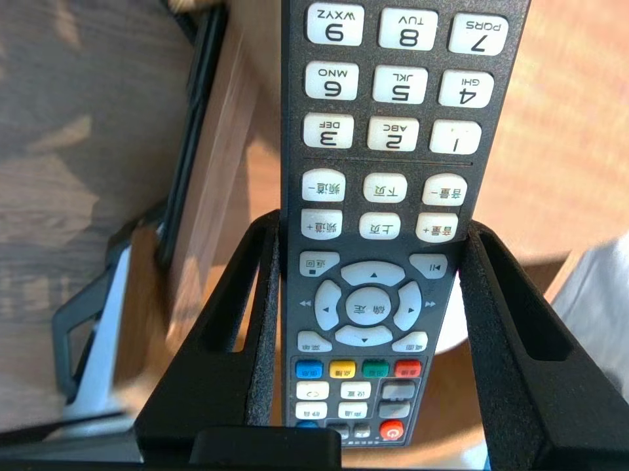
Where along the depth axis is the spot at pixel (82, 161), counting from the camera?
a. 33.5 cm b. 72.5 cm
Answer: b
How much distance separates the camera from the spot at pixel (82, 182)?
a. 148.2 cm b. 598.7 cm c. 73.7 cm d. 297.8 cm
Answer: c
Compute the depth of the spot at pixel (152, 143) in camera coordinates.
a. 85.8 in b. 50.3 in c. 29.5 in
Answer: c
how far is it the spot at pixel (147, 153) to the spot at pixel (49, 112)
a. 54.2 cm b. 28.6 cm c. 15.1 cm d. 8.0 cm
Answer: c
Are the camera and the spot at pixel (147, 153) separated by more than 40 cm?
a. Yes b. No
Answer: a
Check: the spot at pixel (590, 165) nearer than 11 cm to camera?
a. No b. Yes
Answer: a
